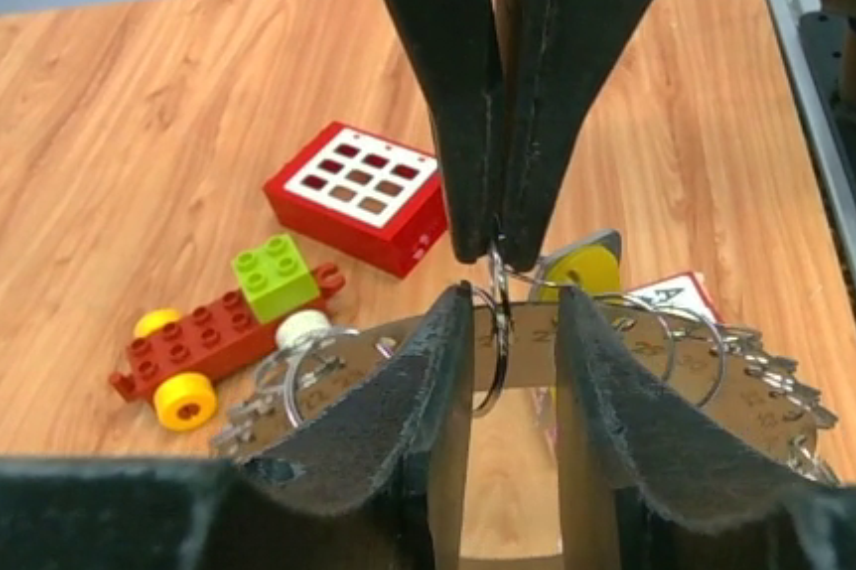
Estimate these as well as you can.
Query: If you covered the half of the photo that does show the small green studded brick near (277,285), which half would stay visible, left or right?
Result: Right
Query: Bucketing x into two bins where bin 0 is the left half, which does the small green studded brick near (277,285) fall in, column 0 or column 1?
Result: Column 0
